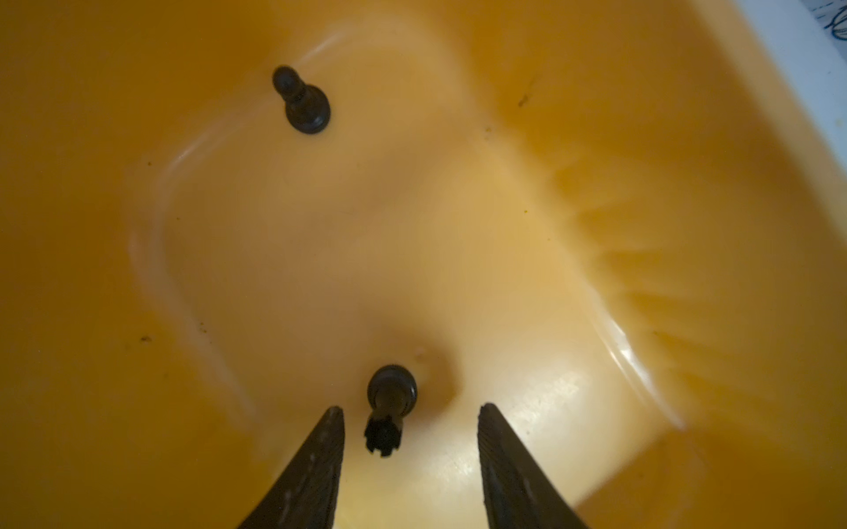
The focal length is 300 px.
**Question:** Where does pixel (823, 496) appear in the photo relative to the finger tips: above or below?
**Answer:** Below.

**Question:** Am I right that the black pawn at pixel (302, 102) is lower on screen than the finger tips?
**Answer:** No.

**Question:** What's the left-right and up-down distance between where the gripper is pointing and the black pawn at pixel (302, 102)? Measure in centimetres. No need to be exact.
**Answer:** Left 4 cm, then up 9 cm.

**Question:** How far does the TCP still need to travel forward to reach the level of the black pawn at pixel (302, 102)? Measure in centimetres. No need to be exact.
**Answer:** About 6 cm.

